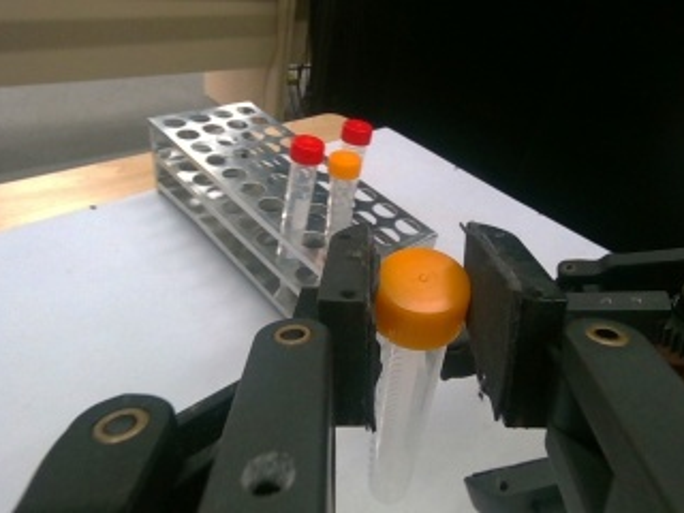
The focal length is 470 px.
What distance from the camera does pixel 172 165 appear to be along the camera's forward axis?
1.336 feet

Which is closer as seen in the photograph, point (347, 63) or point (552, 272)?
point (552, 272)

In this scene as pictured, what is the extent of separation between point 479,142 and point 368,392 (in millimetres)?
1229

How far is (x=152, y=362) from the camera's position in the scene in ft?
1.00

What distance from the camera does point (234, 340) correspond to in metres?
0.33

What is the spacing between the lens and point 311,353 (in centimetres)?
6.8

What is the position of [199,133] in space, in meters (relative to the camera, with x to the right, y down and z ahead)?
(-0.118, -0.103, 0.398)

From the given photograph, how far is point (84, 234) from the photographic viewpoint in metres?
0.39

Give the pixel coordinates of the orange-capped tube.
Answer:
(405,394)

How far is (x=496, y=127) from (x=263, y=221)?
1004 mm

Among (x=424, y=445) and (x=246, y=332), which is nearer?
(x=424, y=445)

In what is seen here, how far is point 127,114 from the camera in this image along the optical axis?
6.986 ft

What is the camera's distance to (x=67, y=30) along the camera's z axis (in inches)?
52.22

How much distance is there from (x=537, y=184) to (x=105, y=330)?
1.05 m

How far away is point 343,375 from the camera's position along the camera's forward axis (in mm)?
82

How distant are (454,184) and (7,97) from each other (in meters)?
2.25

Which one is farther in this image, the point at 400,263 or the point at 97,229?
the point at 97,229

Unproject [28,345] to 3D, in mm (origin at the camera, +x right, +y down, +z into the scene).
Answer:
(-195, 55, 301)
